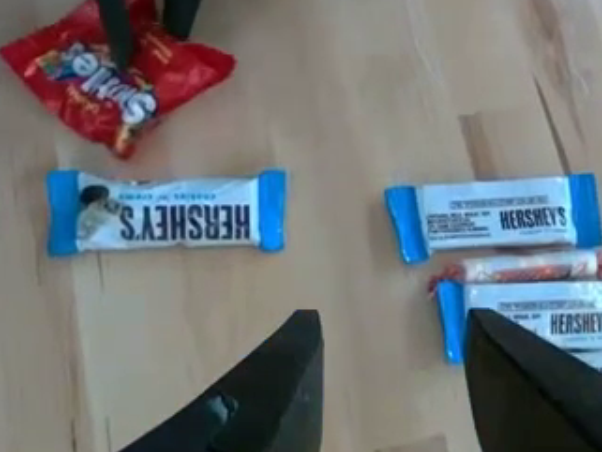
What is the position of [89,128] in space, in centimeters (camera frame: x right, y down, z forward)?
(-8.5, -3.9, 25.5)

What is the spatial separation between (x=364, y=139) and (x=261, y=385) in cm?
21.1

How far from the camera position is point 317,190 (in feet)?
0.877

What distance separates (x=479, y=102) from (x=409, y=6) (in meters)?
0.058

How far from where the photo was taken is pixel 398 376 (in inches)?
9.77

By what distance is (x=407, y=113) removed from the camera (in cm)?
28.0

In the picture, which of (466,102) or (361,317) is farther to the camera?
(466,102)

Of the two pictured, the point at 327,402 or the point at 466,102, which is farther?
the point at 466,102

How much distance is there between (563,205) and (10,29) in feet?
0.836

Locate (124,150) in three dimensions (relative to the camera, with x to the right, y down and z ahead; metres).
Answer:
(-0.072, -0.031, 0.258)

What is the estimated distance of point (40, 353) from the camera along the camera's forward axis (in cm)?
24.3

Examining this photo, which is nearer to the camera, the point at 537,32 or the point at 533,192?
the point at 533,192

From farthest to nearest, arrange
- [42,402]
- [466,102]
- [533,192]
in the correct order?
1. [466,102]
2. [533,192]
3. [42,402]

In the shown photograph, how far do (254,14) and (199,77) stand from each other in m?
0.050

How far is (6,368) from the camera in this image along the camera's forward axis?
241 mm

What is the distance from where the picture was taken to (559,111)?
0.285 m

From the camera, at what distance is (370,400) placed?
0.804ft

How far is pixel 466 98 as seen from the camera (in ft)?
0.932

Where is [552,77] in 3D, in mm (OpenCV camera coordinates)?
(123, -72, 290)

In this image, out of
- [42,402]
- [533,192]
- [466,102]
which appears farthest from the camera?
[466,102]

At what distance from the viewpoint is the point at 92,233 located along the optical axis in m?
0.247

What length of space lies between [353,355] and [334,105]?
11.2 centimetres

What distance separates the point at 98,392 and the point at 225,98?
13.4 centimetres
